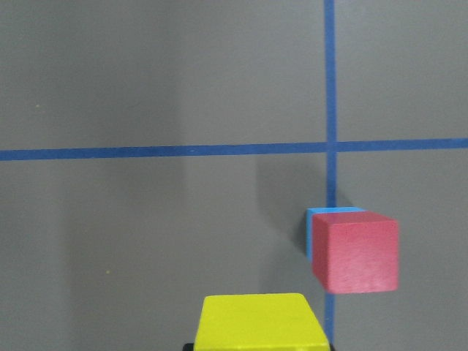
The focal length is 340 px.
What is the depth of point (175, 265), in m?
0.339
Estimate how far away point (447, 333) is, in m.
0.344
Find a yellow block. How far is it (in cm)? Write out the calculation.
Position in the image: (256, 322)
Edge pixels: (199, 322), (317, 322)
Apparent size = 317 - 199 = 118 px
Physical size ~ 4.8 cm
Distance from the camera = focal length * physical size / apparent size = 340 * 4.8 / 118 = 13.8 cm
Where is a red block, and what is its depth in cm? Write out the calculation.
Position in the image: (355, 255)
Edge pixels: (313, 252), (398, 252)
Apparent size = 398 - 313 = 85 px
Physical size ~ 6.5 cm
Distance from the camera = focal length * physical size / apparent size = 340 * 6.5 / 85 = 26.0 cm
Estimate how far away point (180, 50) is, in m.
0.329
